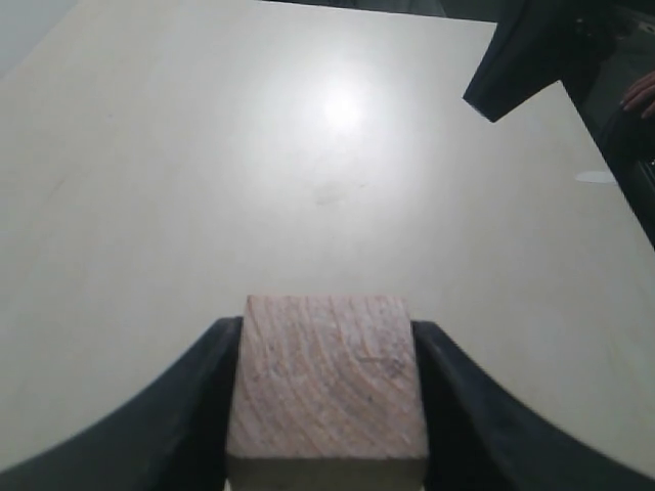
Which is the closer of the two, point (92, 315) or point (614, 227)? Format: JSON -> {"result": "point (92, 315)"}
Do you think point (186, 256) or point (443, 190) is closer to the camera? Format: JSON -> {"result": "point (186, 256)"}
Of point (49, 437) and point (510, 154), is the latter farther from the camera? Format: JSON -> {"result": true}
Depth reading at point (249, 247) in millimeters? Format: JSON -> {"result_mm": 434}
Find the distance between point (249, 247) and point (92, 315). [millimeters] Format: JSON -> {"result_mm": 130}
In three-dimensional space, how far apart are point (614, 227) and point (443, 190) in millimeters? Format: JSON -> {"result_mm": 164}
